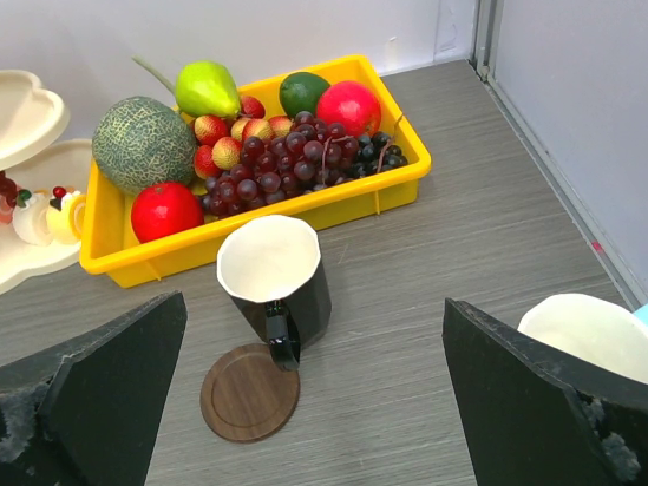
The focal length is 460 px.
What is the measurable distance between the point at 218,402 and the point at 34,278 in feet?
0.989

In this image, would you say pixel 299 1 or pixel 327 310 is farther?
pixel 299 1

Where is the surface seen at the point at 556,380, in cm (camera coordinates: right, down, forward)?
(4.2, 2.5, 8.2)

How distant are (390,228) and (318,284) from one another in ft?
0.567

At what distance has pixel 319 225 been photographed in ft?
1.662

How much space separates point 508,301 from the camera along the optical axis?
0.427 metres

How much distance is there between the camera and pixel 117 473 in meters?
0.102

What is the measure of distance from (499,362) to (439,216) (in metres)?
0.414

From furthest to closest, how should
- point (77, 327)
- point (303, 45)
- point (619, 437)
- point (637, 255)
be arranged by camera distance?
point (303, 45) > point (77, 327) > point (637, 255) > point (619, 437)

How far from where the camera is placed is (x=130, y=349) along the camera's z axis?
10.9cm

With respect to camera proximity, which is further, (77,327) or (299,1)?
(299,1)

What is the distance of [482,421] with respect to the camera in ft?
0.372

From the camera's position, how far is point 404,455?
1.166ft

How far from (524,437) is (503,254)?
0.397m

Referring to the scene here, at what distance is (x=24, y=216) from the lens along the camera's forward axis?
1.774 ft

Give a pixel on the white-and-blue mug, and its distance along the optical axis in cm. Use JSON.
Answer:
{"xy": [593, 339], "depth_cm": 29.9}

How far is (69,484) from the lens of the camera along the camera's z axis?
0.271 feet

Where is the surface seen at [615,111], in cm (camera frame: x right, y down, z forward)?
(28.0, -12.6, 44.5)
